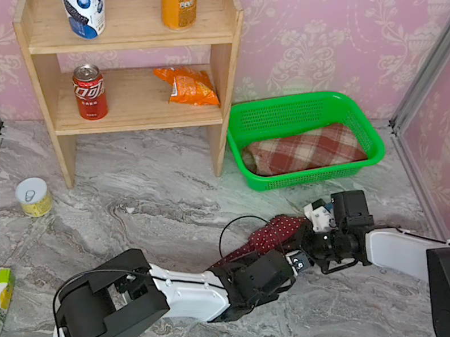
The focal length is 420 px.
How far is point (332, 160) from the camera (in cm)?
104.3
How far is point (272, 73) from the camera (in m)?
1.129
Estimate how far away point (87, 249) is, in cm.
97.8
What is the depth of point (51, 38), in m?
0.773
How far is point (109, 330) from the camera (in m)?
0.498
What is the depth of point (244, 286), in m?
0.721
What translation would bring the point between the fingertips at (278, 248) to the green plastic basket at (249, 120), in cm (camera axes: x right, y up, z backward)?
-2.4, 31.2, -22.5
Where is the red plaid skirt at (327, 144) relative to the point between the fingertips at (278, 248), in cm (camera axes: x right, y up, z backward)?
15.5, 24.1, -12.6
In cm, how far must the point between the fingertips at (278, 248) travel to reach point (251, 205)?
14.2
